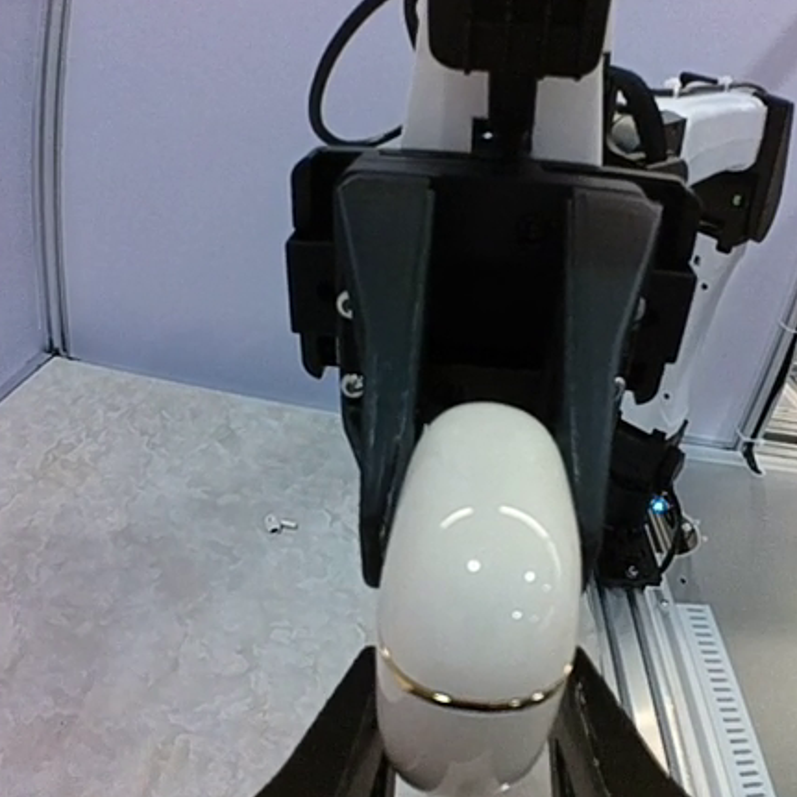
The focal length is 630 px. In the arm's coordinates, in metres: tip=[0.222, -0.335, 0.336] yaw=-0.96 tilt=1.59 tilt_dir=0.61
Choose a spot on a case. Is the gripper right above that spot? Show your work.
Case: at (479, 583)
Going straight down, the gripper lands at: (471, 675)
Offset right in the picture ≈ -0.006 m
Offset up in the picture ≈ -0.014 m (measured parallel to the ground, though from here the point appears above the landing spot)
Picture right, in the arm's axes = (cos(yaw), sin(yaw)) = (cos(-0.96), sin(-0.96)) = (0.574, -0.819)
Picture up, in the arm's axes = (-sin(yaw), cos(yaw)) = (0.819, 0.574)
Move = offset right × picture right + offset up × picture up = -0.006 × (0.574, -0.819) + (-0.014) × (0.819, 0.574) = (-0.015, -0.003) m
New position = tip + move = (0.222, -0.335) + (-0.015, -0.003) = (0.207, -0.338) m
Length of the move = √((-0.015)² + (-0.003)²) = 0.015 m
Lined up (within 0.02 m)? 0.015 < 0.02, so yes
